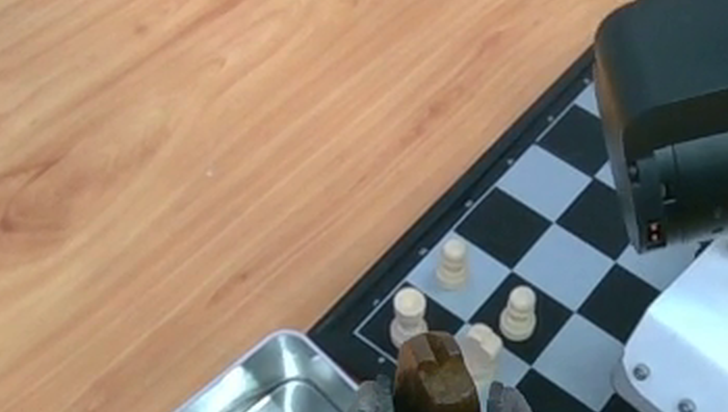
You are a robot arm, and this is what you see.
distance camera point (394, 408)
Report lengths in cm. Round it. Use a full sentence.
Relative to the camera, point (394, 408) sits at a depth of 13 cm.
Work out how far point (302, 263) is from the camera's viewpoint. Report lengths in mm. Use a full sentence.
Point (302, 263) has a depth from the camera of 447 mm.
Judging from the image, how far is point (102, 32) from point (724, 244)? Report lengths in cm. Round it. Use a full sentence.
In the real scene, point (102, 32) and point (724, 244) are separated by 38 cm, point to point.
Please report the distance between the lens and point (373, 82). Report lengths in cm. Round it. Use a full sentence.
The depth of point (373, 82) is 52 cm.
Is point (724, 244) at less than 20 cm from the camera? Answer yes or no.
no
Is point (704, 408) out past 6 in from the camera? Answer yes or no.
yes
